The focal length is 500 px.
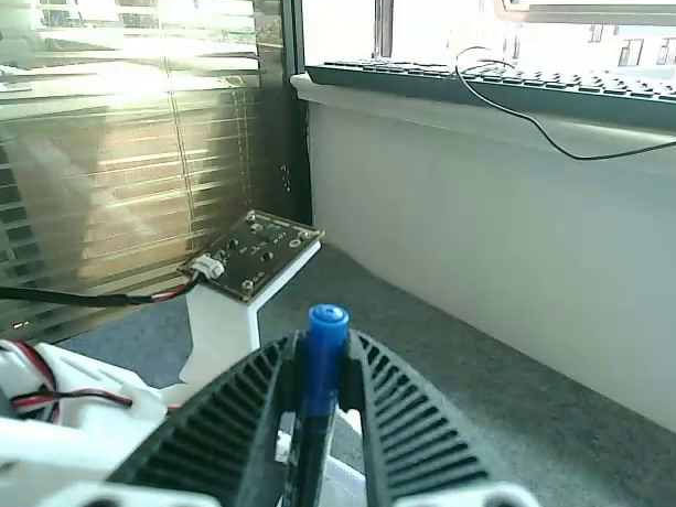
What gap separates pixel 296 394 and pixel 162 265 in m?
0.63

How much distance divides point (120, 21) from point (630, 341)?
633mm

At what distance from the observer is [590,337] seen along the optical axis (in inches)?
19.25

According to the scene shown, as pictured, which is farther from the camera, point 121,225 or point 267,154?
point 267,154

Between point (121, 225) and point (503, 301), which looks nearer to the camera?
point (503, 301)

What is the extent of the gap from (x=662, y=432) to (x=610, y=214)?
0.21 metres

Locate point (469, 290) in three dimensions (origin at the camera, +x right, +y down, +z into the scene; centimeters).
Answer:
(15.8, 4.4, 59.5)

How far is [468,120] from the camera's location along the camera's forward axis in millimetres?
479

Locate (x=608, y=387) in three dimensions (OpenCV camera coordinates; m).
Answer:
(0.269, 0.133, 0.492)

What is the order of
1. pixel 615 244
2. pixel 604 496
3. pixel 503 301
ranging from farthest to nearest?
1. pixel 503 301
2. pixel 615 244
3. pixel 604 496

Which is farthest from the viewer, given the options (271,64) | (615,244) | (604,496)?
(271,64)

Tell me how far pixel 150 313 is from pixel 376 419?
0.62 meters

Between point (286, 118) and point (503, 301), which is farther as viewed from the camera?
point (286, 118)

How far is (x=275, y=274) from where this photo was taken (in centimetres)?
16.1

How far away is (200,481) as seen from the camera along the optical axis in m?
0.08

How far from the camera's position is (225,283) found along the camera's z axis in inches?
6.34

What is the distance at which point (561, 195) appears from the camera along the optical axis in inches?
18.15

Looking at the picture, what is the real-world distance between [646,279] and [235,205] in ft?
1.77

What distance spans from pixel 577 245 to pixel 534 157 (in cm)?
9.3

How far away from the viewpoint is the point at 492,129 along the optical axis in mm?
460

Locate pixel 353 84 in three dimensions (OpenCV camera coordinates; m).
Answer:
(0.018, -0.198, 0.579)

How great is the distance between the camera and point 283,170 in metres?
0.76

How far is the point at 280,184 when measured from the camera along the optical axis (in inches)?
30.67
